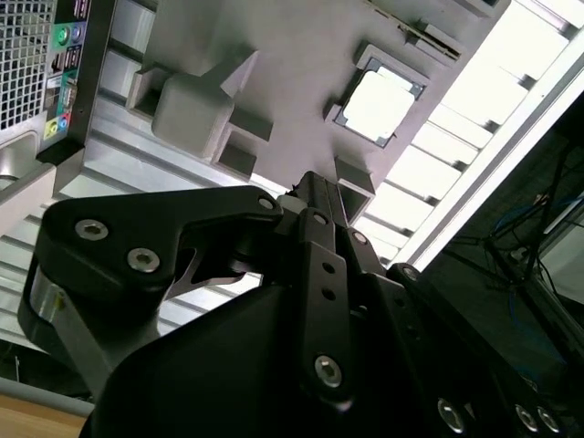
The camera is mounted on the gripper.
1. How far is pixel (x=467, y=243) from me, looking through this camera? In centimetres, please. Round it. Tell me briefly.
Pixel (x=467, y=243) appears at a camera distance of 127 cm.
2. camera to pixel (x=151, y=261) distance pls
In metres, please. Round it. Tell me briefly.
The range from the camera to pixel (x=151, y=261) is 0.08 m.
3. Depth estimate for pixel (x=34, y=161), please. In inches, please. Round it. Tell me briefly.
The distance from the camera to pixel (x=34, y=161) is 10 in.
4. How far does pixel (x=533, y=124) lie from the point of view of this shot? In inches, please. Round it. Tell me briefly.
In camera coordinates, pixel (x=533, y=124) has a depth of 12 in.
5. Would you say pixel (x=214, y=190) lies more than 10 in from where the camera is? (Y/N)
N.
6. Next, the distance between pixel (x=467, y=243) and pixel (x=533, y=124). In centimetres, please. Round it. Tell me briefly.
The actual distance between pixel (x=467, y=243) and pixel (x=533, y=124) is close to 108 cm.
